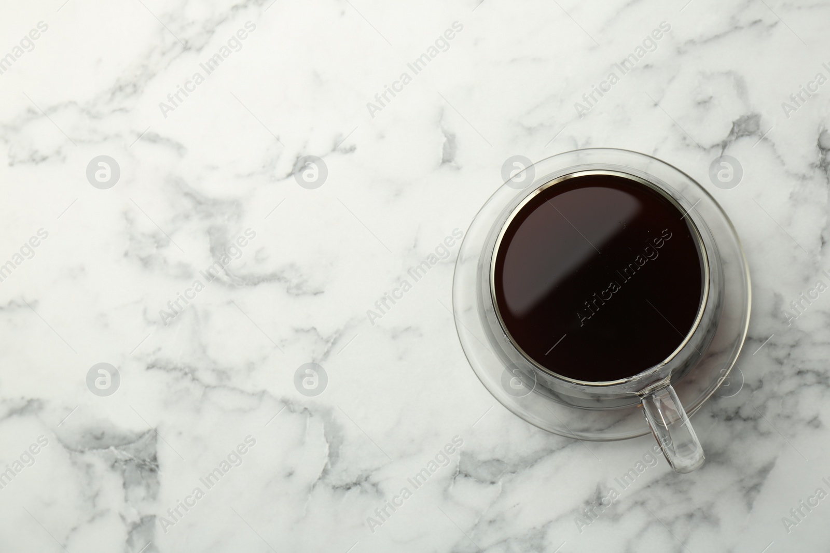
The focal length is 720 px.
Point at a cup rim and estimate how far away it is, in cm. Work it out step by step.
Position in the image: (696, 240)
Edges: (507, 217), (695, 331)
Apparent size = √((695 - 507)² + (331 - 217)²) = 220 px
Actual size ≈ 8.9 cm
Depth = focal length × actual size / apparent size = 720 × 8.9 / 220 = 29.1 cm
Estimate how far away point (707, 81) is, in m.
0.34
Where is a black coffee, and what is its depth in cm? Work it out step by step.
Position in the image: (598, 278)
Edges: (497, 302), (700, 254)
Apparent size = √((700 - 497)² + (302 - 254)²) = 209 px
Actual size ≈ 8.4 cm
Depth = focal length × actual size / apparent size = 720 × 8.4 / 209 = 28.9 cm
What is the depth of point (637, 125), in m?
0.34
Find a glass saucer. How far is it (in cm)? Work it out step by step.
Position in the image: (614, 417)
Edges: (465, 350), (741, 248)
Apparent size = √((741 - 465)² + (350 - 248)²) = 294 px
Actual size ≈ 13.8 cm
Depth = focal length × actual size / apparent size = 720 × 13.8 / 294 = 33.8 cm
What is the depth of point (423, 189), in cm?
35.8
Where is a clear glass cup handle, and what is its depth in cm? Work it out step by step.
Position in the image: (672, 429)
Edges: (653, 390), (692, 470)
Apparent size = √((692 - 653)² + (470 - 390)²) = 89 px
Actual size ≈ 3.7 cm
Depth = focal length × actual size / apparent size = 720 × 3.7 / 89 = 29.9 cm
